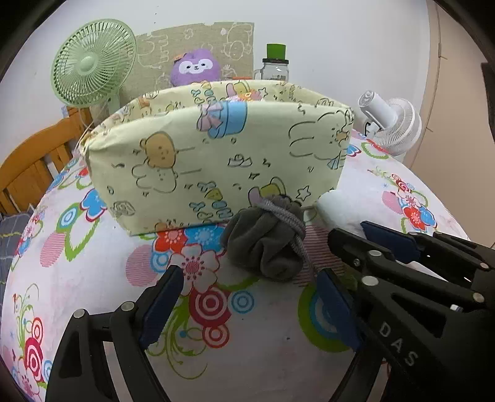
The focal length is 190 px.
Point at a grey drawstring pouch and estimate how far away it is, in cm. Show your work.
Position in the image: (255, 239)
Edges: (226, 226), (303, 260)
Size in the image = sqrt((303 - 226)^2 + (260 - 226)^2) = 84 px
Physical size ≈ 5.5 cm
Depth = focal length * physical size / size in the image = 190 * 5.5 / 84 = 12.4 cm
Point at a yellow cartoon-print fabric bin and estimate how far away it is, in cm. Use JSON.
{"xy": [182, 155], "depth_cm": 10.1}
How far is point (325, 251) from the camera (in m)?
0.14
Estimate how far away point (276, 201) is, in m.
0.12
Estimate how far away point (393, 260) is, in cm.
7.5
